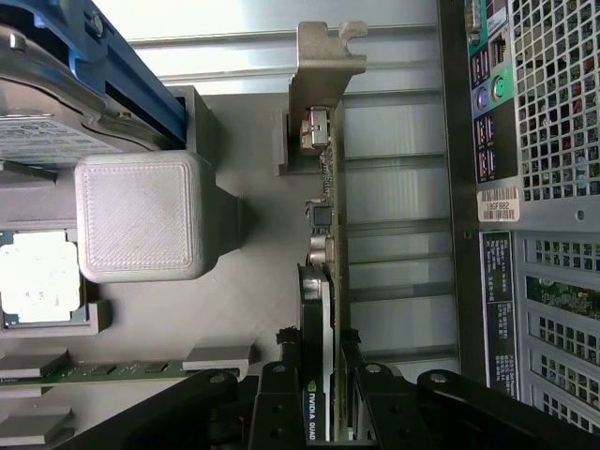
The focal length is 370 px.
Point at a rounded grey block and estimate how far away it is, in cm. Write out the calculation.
Pixel: (141, 215)
Endpoints: (155, 153), (161, 280)
Apparent span = sqrt((161 - 155)**2 + (280 - 153)**2) = 127 px
Real span ~ 2.8 cm
Distance from the camera = focal length * real span / apparent span = 370 * 2.8 / 127 = 8.2 cm
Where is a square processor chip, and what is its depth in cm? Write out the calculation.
Pixel: (37, 281)
Endpoints: (40, 232), (40, 322)
Apparent span = 322 - 232 = 90 px
Real span ~ 4.9 cm
Distance from the camera = focal length * real span / apparent span = 370 * 4.9 / 90 = 20.1 cm
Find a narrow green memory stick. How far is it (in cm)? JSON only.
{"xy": [104, 372], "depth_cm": 19.9}
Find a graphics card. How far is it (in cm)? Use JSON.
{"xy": [330, 215], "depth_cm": 15.4}
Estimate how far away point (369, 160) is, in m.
0.225
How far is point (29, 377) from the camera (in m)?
0.192
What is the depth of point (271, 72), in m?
0.223
